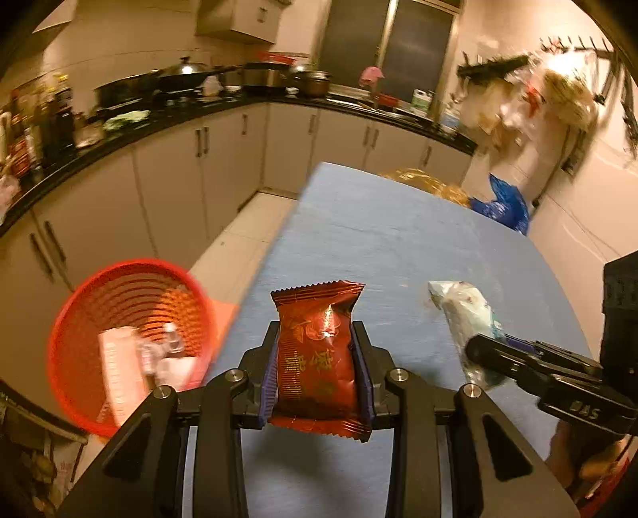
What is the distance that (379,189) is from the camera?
511 mm

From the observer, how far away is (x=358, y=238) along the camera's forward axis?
0.36 metres

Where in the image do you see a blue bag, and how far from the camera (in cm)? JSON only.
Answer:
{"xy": [505, 203], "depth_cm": 75.8}

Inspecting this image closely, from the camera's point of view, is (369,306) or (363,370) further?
(369,306)

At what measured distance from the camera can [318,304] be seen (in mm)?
114

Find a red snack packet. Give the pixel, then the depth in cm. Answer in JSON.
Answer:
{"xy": [317, 351], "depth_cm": 9.9}

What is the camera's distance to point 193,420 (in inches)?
2.43

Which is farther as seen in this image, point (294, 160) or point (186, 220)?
point (294, 160)

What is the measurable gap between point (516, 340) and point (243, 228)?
152.9cm

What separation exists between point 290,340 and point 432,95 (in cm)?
227.6

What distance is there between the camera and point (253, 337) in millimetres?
210

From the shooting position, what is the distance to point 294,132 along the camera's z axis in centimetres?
150.2

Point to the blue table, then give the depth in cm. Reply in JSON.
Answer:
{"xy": [383, 239], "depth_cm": 36.9}

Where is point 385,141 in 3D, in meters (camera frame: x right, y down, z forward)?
(0.450, -0.808, 1.415)

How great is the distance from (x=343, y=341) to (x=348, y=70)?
2.27 metres

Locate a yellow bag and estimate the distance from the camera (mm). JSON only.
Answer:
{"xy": [427, 183], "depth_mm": 1002}

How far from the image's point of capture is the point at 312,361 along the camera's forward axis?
0.10m

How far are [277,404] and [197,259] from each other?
1.29m

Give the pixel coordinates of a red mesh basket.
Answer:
(132, 343)

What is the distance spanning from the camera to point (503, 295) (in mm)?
329

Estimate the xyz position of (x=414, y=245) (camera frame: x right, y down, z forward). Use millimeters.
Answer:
(159, -32, 377)

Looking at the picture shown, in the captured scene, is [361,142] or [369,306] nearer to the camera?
[369,306]

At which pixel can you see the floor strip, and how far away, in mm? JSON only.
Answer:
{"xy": [239, 247], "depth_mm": 1371}
